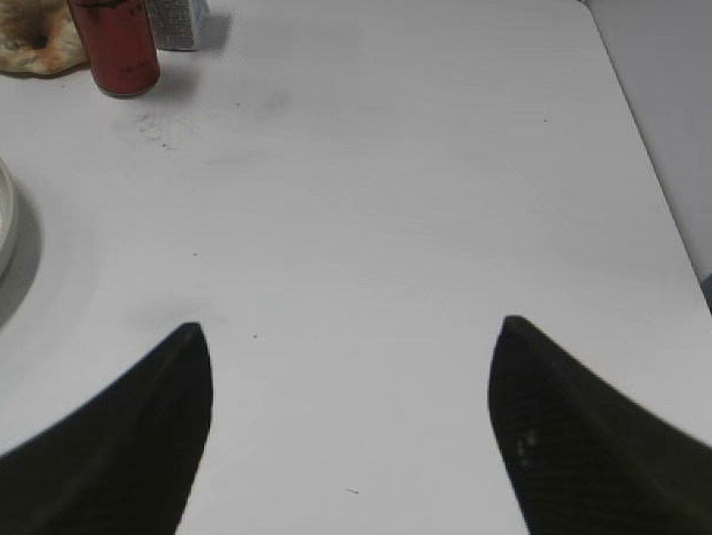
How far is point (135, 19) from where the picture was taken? 44.0 cm.
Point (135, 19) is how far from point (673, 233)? 44.7 cm.
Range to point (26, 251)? 38.7 cm.
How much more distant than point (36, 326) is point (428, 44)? 20.3 cm.
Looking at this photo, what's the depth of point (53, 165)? 43.4 cm.
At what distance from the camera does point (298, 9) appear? 57.9 cm.
